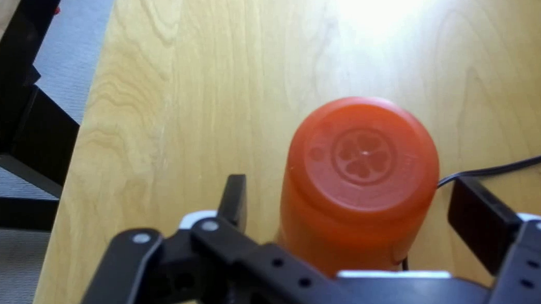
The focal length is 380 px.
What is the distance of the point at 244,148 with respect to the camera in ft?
0.91

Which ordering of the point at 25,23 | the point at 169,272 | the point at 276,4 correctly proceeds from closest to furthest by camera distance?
the point at 169,272 < the point at 276,4 < the point at 25,23

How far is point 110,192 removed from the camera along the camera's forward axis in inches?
10.67

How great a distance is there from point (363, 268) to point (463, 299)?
6.7 centimetres

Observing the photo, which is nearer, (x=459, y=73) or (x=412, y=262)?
(x=412, y=262)

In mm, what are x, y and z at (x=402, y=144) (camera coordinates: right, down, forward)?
(48, -3, 138)

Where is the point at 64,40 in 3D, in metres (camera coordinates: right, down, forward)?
(-0.698, -0.379, 1.302)

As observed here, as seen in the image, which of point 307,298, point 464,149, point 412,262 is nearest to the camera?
point 307,298

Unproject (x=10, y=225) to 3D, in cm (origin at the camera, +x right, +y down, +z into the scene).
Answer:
(-64.9, 18.3, 96.2)

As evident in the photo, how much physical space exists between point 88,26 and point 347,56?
127.9cm

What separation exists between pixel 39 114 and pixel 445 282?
0.55 metres

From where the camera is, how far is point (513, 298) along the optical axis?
7.8cm

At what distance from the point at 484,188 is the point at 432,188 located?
0.082 ft

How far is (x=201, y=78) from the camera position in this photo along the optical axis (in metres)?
0.30

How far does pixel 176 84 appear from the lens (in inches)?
12.04

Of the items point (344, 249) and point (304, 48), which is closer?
point (344, 249)

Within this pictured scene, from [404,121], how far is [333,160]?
0.03 m

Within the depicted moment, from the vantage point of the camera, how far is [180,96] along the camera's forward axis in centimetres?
30.0

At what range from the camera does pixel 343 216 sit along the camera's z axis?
130 millimetres

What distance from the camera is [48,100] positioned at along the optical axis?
518 mm

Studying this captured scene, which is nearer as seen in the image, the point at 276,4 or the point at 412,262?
the point at 412,262

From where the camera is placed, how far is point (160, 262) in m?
0.10

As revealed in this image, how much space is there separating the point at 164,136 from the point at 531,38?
0.29m
